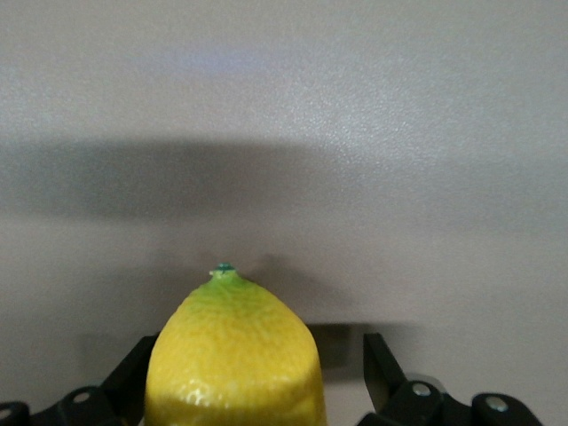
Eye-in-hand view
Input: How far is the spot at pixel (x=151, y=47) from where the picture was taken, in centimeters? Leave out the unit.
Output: 12.6
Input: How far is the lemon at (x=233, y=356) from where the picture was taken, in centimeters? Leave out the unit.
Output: 9.5
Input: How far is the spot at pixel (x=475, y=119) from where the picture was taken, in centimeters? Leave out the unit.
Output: 13.5
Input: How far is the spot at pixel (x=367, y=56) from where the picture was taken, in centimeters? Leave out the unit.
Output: 13.0
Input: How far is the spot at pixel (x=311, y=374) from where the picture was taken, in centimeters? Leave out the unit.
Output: 10.5
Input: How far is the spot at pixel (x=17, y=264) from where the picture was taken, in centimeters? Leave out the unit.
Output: 13.9
